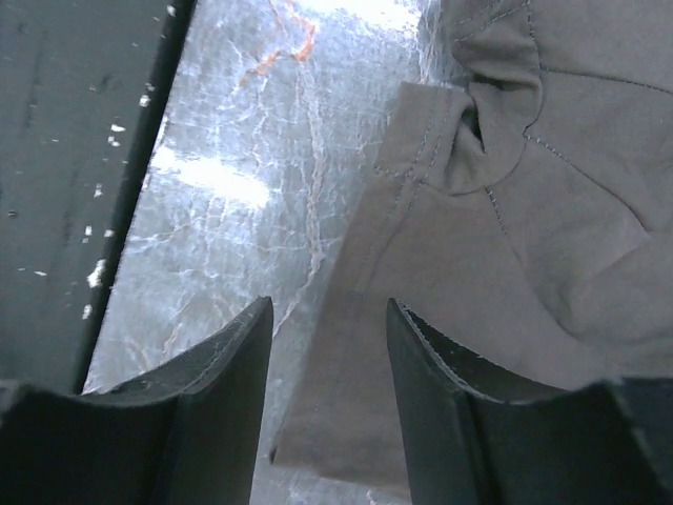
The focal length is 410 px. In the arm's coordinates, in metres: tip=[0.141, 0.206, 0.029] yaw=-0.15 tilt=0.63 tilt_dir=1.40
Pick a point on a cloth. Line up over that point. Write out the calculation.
Cloth: pixel (512, 216)
Spot straight below the gripper: (328, 292)
Error right in the picture ≈ 0.068 m
Error up in the picture ≈ 0.033 m
Picture right, in the arm's axes = (cos(yaw), sin(yaw)) = (cos(-0.15), sin(-0.15)) = (0.989, -0.149)
Picture up, in the arm's axes = (-sin(yaw), cos(yaw)) = (0.149, 0.989)
Move = error right × picture right + error up × picture up = 0.068 × (0.989, -0.149) + 0.033 × (0.149, 0.989) = (0.072, 0.023) m
Target = tip + move = (0.141, 0.206) + (0.072, 0.023) = (0.213, 0.229) m
Distance to move = √(0.072² + 0.023²) = 0.076 m
Lined up before the move (within 0.02 m)? 0.076 ≥ 0.02, so no
